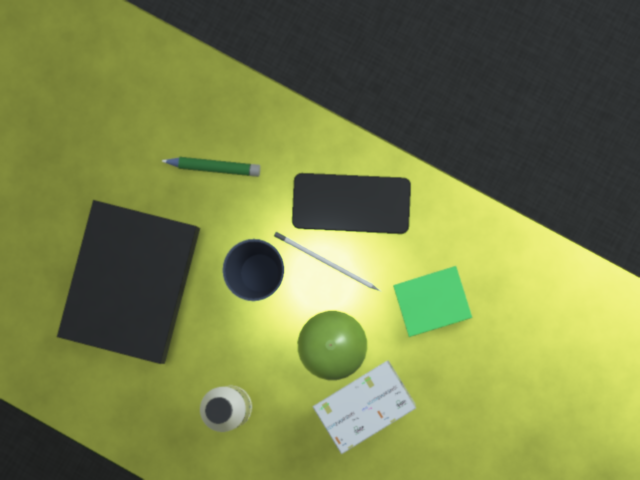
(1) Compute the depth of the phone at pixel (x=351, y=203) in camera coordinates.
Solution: 1.99 m
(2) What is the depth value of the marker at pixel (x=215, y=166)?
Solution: 1.99 m
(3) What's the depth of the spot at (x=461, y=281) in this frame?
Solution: 1.98 m
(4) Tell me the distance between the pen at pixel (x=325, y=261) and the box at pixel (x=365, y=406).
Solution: 0.23 m
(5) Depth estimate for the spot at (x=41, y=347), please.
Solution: 2.00 m
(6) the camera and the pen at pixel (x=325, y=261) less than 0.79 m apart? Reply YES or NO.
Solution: NO
